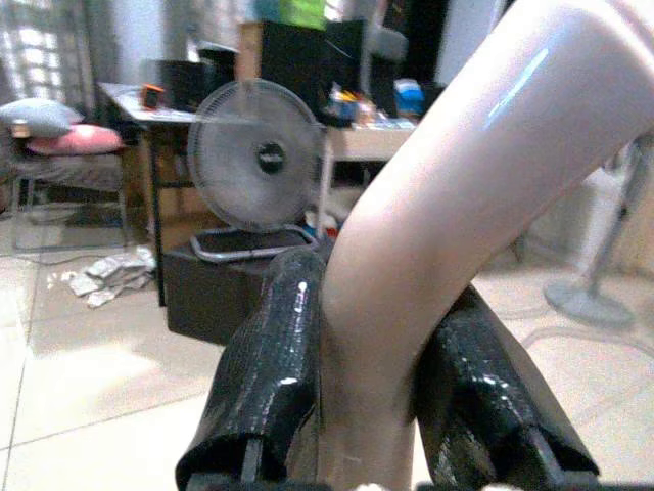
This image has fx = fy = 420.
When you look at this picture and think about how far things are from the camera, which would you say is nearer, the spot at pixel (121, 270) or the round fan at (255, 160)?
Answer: round fan at (255, 160)
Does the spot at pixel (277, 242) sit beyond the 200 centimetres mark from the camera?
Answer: no
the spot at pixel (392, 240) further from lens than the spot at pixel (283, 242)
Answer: no
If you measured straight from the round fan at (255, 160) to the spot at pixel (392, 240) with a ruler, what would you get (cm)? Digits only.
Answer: 113.7
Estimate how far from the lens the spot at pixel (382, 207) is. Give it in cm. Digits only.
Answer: 6.5
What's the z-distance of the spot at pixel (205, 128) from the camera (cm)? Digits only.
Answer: 107.0
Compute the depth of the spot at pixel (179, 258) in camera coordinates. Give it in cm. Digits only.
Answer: 119.9
